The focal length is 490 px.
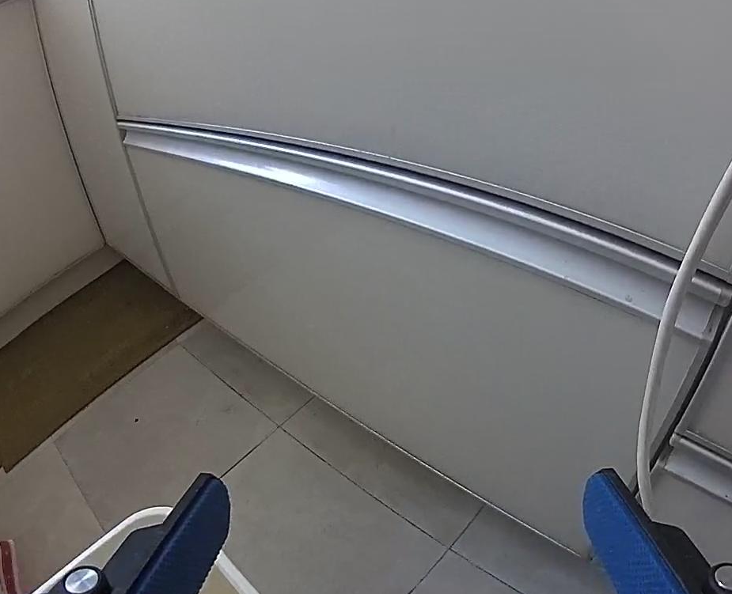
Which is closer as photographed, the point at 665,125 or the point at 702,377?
the point at 665,125

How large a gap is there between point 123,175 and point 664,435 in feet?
2.547

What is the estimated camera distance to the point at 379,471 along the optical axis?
0.596 metres

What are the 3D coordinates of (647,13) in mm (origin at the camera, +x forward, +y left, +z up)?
(155, -113, 124)

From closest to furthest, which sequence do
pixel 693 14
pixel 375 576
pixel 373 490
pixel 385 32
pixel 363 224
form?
pixel 693 14 < pixel 385 32 < pixel 363 224 < pixel 375 576 < pixel 373 490

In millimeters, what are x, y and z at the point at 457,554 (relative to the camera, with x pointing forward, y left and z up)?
(493, -100, -291)

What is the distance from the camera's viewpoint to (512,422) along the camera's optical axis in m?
0.357

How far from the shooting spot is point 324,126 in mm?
334

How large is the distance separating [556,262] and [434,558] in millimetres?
394

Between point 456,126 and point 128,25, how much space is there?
0.444 m

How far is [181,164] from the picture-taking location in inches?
20.66

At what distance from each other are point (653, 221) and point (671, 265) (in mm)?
24

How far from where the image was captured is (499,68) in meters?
0.222

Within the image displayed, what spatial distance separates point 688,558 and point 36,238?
1148 mm

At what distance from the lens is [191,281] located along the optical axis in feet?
2.319

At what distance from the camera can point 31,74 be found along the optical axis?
74.0cm

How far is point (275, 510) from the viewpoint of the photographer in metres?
0.564

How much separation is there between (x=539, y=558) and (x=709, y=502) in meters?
0.279

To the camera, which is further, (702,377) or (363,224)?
(363,224)

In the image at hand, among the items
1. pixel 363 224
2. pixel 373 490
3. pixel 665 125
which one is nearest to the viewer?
pixel 665 125

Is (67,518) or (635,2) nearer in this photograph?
(635,2)

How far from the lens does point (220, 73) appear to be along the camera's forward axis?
15.21 inches

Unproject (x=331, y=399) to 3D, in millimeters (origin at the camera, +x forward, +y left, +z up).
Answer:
(572, 41, -120)
